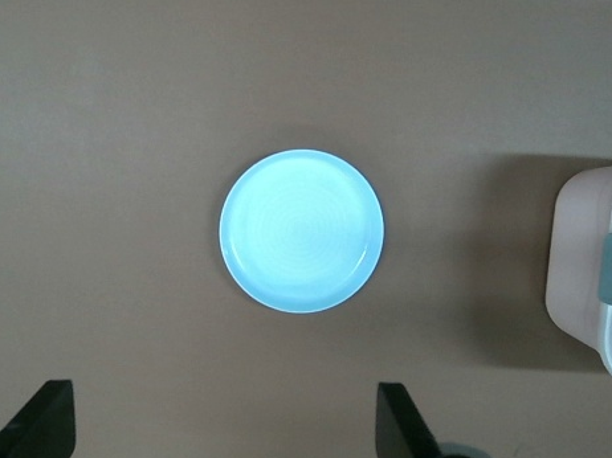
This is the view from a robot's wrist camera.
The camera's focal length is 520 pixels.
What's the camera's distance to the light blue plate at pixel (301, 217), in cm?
59.4 cm.
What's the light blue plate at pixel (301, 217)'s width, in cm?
18.6 cm.
